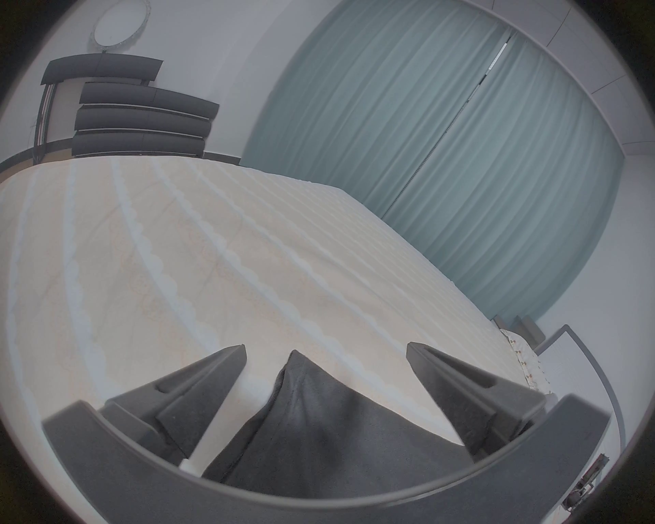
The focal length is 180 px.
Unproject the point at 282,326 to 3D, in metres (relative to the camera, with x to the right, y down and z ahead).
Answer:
(-0.040, 0.058, 0.152)

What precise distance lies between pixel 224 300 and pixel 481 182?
1522mm

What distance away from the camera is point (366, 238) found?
20.62 inches

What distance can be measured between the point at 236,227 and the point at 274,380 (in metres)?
0.192

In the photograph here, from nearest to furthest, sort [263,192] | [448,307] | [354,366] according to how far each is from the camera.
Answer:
1. [354,366]
2. [263,192]
3. [448,307]

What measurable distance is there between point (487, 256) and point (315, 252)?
1.431 m

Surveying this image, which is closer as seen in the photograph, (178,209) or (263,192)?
(178,209)

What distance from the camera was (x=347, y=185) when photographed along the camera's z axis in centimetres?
134.1

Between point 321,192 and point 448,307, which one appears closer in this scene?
point 448,307

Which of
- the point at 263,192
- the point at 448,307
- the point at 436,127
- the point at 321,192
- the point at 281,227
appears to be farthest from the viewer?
the point at 436,127

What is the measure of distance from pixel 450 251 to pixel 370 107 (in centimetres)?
126.2

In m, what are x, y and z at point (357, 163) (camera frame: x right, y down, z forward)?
(0.236, -0.765, 1.253)

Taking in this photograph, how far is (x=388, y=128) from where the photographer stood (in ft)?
3.527

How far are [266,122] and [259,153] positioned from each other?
0.332 metres

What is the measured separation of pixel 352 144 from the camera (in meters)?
1.221

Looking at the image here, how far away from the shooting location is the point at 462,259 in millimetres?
1129

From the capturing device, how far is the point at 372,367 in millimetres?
167

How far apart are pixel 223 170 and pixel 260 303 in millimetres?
362

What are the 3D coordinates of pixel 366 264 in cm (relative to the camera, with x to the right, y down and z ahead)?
(8.3, 0.5, 36.4)

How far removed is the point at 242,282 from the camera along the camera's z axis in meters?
0.163

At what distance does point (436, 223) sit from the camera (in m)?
1.146

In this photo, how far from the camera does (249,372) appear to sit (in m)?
0.107

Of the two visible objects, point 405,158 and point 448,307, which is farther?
point 405,158
